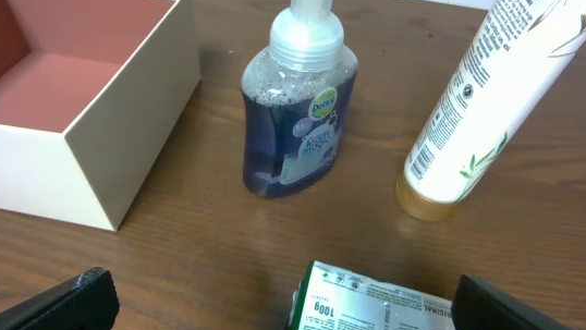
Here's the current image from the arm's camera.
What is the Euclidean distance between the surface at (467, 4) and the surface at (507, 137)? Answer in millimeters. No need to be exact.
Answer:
441 mm
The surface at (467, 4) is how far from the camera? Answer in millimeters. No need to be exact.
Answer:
549 mm
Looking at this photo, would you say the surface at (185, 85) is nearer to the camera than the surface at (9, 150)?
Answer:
Nope
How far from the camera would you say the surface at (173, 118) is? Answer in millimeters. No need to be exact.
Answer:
305 mm
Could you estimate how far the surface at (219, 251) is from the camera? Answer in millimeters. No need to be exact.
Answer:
237 mm
